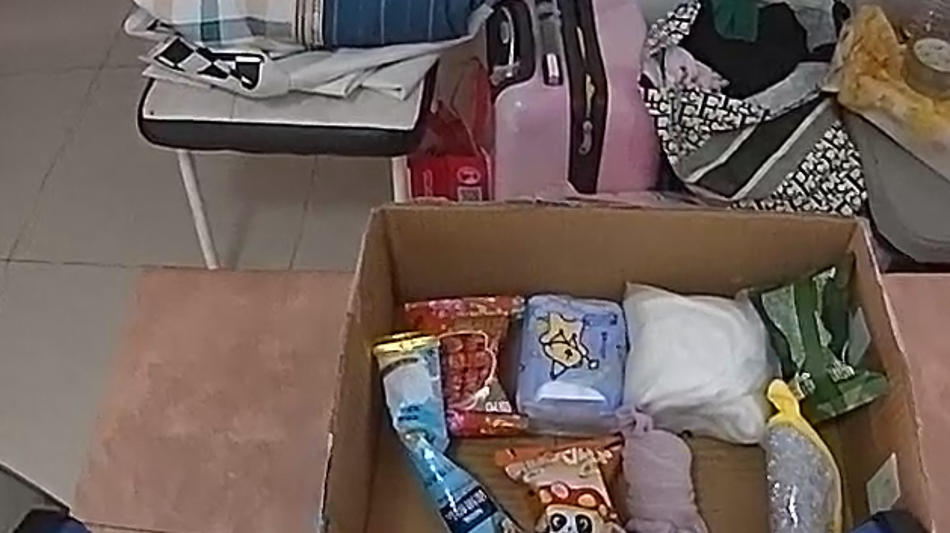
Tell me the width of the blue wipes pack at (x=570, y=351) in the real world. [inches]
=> Around 3.1 inches.
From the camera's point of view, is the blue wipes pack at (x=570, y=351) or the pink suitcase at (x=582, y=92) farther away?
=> The pink suitcase.
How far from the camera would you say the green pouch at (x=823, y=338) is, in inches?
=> Around 22.4 inches.
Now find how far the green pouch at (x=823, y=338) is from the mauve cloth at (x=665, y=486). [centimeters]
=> Around 14.0 centimeters.
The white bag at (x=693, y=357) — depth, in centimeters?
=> Around 59.8 centimeters.
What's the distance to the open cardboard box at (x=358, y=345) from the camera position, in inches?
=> Around 23.0 inches.
